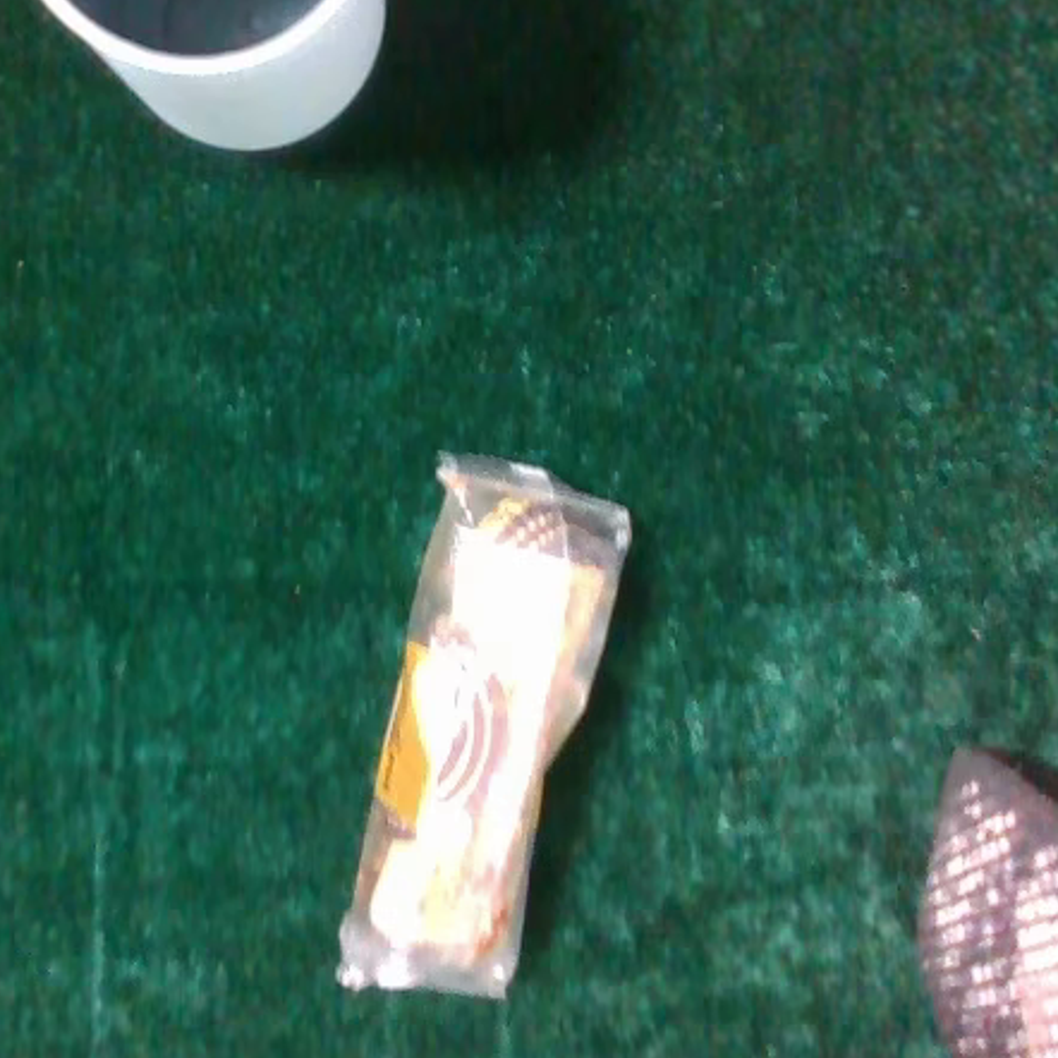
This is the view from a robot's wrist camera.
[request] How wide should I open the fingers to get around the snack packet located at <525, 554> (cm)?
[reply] 4.1 centimeters.
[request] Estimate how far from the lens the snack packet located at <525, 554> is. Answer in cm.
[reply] 34.8 centimeters.
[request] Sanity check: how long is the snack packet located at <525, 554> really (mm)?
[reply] 132 millimeters.
